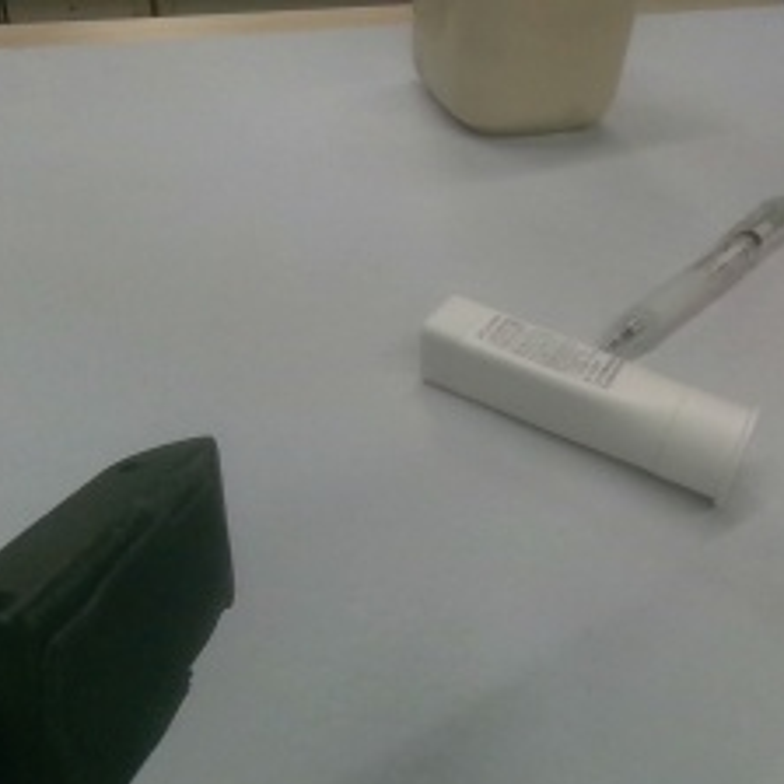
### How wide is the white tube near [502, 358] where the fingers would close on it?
about 2.4 cm

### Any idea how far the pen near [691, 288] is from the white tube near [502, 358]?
about 9.4 cm

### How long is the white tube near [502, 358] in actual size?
about 8.7 cm

